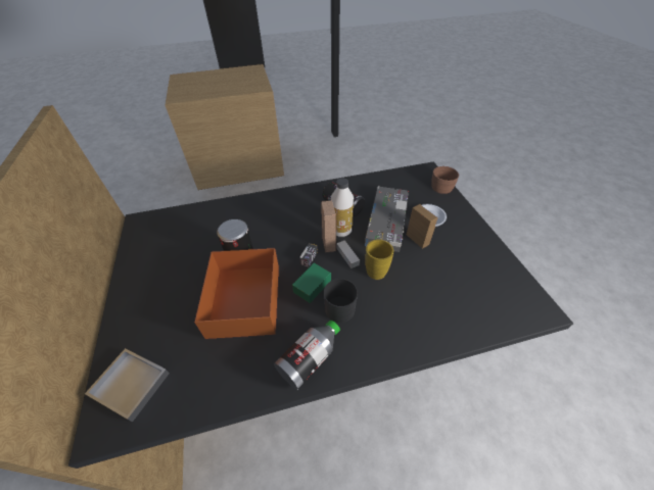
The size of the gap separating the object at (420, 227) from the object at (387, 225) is 1.2 centimetres.
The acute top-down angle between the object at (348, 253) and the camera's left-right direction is 63°.
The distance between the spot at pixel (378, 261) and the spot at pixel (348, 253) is 11.8 centimetres.
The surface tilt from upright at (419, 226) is 0°.
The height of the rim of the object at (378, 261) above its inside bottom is 8.2 centimetres.
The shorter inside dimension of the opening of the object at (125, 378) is 9.1 centimetres.
